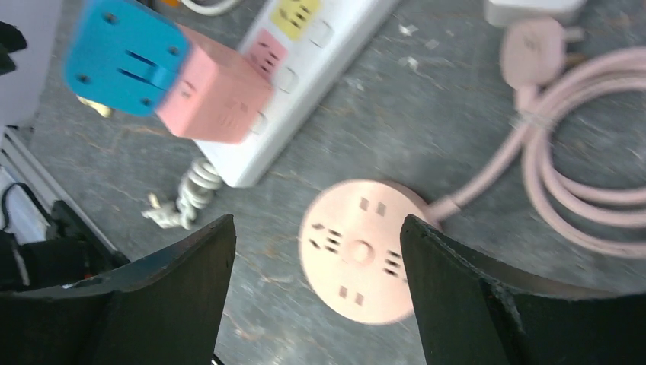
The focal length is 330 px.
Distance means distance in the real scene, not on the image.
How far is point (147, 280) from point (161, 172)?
1.081 ft

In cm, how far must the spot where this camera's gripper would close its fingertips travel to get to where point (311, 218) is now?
9.8

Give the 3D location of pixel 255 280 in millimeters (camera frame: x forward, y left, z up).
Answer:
(311, 62, -92)

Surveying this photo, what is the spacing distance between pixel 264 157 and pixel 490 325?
0.754 feet

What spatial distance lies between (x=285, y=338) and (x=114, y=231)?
10.80 inches

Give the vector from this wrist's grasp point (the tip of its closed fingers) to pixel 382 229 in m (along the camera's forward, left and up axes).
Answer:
(0.071, -0.043, -0.014)

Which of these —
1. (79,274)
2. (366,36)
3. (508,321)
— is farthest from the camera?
(79,274)

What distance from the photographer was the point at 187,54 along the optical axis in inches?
8.32

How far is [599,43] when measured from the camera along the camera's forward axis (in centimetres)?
18.7

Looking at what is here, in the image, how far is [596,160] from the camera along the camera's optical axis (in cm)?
18.9

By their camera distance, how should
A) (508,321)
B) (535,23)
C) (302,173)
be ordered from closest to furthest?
1. (508,321)
2. (535,23)
3. (302,173)

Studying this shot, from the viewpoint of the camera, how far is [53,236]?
0.472 meters

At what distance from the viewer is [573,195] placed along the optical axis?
0.187 metres

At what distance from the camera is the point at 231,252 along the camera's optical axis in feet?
0.460

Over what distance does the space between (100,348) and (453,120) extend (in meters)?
0.223

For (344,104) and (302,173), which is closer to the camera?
(344,104)

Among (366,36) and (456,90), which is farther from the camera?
(366,36)

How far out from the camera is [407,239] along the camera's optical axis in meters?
0.137

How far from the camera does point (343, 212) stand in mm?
234

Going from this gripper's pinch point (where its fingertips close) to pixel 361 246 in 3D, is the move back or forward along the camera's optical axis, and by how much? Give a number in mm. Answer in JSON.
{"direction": "forward", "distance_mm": 78}

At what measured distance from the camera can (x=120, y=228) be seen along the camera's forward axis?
0.413 m

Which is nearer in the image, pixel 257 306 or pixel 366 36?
pixel 366 36

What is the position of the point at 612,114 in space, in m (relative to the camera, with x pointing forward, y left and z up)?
(0.185, -0.165, 0.039)

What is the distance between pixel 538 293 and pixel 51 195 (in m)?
0.616

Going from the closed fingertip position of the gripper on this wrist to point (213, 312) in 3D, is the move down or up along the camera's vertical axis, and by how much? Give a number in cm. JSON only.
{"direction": "down", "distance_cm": 2.9}

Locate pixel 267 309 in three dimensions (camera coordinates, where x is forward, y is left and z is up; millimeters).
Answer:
(305, 50, -117)

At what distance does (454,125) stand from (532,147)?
0.053 m
